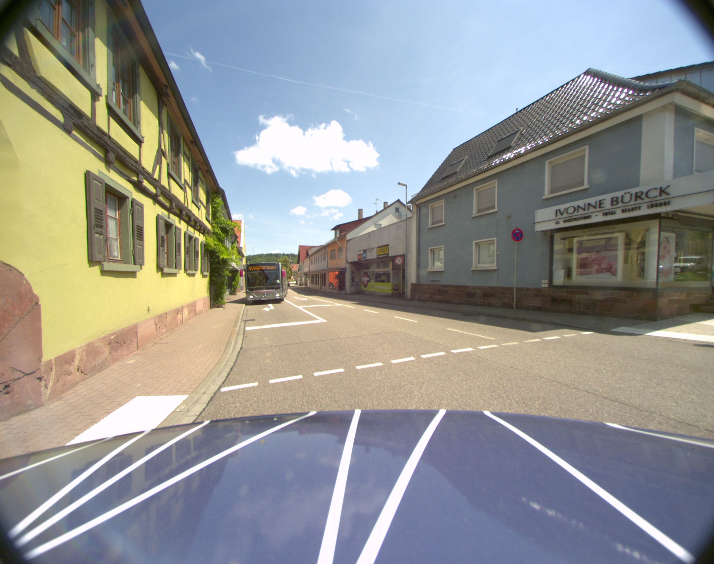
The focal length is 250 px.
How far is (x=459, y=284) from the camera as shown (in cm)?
1363

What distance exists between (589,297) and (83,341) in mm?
12970

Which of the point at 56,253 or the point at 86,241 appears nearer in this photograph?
the point at 56,253

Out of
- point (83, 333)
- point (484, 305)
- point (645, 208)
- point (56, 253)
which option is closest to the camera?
point (56, 253)

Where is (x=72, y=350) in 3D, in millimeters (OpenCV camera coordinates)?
(-4079, 934, 3574)

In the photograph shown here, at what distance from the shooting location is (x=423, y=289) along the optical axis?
16.3 m

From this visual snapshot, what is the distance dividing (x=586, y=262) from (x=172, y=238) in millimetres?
14110

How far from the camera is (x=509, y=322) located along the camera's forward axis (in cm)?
897

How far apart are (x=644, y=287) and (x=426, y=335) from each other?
6.68 m

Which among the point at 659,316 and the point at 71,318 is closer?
the point at 71,318

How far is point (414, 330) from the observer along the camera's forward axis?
314 inches

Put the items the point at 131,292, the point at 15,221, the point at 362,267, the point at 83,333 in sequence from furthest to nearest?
the point at 362,267, the point at 131,292, the point at 83,333, the point at 15,221

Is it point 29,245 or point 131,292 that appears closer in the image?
point 29,245

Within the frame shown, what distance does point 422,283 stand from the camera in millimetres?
16337

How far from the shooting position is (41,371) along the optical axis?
3.03m

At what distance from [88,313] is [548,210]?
1329 cm

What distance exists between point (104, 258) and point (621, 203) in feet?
42.0

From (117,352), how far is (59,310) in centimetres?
163

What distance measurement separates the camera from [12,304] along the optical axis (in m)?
2.71

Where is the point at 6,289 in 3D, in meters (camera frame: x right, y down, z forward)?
(-3.73, 0.05, 2.66)

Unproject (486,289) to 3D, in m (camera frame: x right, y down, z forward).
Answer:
(6.17, 0.24, 12.12)

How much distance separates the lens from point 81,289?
3.80 m

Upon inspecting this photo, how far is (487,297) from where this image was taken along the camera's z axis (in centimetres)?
1230
